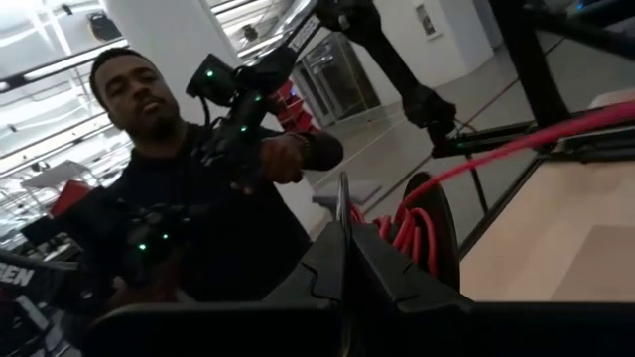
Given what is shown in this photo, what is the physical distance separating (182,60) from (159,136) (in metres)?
1.920

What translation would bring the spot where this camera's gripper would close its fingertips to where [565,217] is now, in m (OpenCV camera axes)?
(0.292, 0.028, 0.284)

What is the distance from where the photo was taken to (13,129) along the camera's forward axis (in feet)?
11.445

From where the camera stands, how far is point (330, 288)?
0.062 m

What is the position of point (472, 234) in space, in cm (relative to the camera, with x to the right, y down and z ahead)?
(22.0, 7.8, 46.0)

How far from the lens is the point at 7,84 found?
2131 mm

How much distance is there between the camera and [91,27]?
2786 mm

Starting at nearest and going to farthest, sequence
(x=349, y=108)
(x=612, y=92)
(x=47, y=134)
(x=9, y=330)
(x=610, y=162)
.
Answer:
(x=610, y=162) → (x=612, y=92) → (x=9, y=330) → (x=47, y=134) → (x=349, y=108)

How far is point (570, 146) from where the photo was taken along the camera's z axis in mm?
504

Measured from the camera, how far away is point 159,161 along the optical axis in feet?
2.248

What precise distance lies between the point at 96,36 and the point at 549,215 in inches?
139.32

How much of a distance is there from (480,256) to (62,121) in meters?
4.615

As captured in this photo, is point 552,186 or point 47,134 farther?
point 47,134

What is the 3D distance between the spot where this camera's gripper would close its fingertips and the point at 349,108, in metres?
5.225

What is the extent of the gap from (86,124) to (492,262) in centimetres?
457.7

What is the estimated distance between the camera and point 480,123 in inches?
121.92

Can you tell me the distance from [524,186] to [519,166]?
0.079 m

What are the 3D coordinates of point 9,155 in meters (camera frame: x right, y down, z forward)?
(-3.394, -0.270, 3.476)

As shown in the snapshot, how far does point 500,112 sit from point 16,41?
4289 millimetres

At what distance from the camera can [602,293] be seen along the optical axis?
0.288 metres

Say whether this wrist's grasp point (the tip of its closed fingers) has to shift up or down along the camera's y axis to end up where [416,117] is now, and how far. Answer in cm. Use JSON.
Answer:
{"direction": "up", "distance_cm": 16.3}

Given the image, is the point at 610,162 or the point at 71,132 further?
the point at 71,132

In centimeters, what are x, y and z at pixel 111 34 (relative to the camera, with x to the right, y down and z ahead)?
(-184.6, -129.2, 281.6)

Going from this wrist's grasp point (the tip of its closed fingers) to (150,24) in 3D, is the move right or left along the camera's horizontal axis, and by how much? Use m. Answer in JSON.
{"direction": "left", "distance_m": 1.201}

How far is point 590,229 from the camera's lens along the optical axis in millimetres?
357

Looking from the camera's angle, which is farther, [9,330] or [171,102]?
[9,330]

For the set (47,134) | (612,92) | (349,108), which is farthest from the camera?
(349,108)
